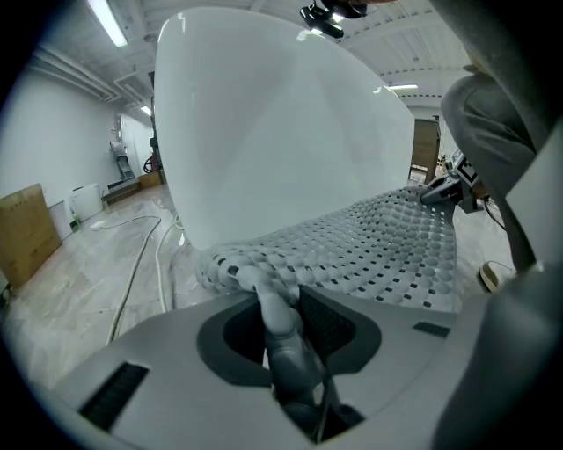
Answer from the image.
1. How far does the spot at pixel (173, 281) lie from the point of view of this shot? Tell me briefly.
20.9cm, roughly.
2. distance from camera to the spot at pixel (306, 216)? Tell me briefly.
Close to 38.0cm.
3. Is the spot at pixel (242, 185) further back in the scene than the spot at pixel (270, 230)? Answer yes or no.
No.
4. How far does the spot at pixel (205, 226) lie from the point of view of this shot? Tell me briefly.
27.2cm, roughly.
